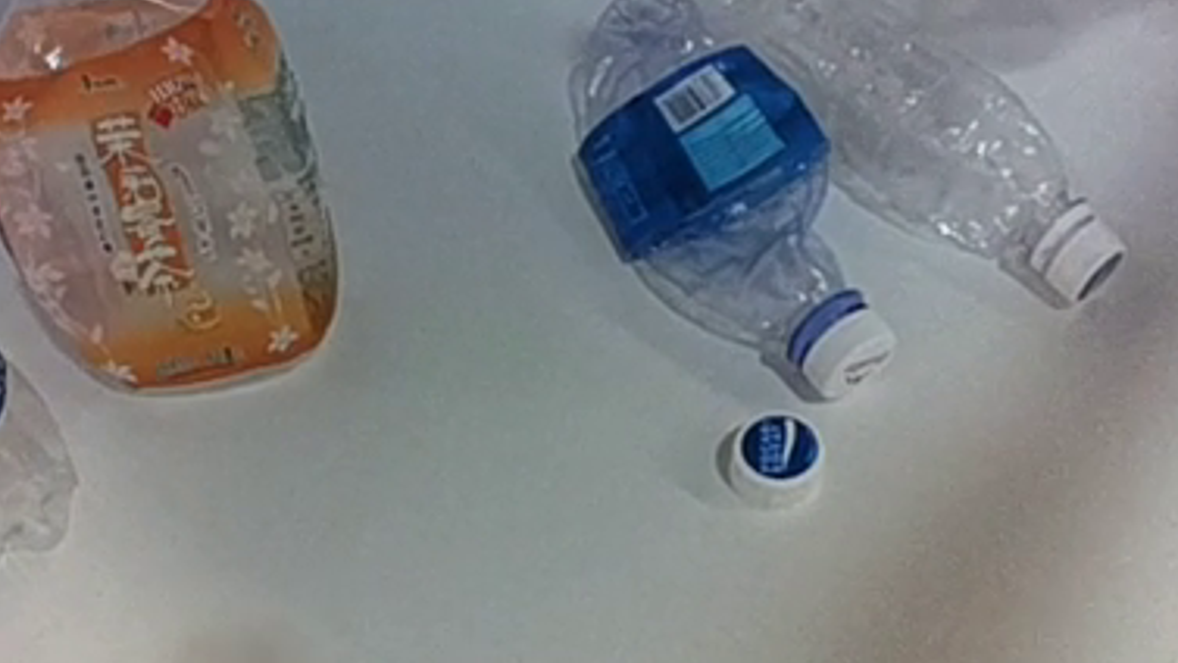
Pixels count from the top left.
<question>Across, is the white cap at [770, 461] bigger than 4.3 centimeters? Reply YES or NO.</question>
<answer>NO</answer>
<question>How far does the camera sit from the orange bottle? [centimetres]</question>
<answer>32.9 centimeters</answer>
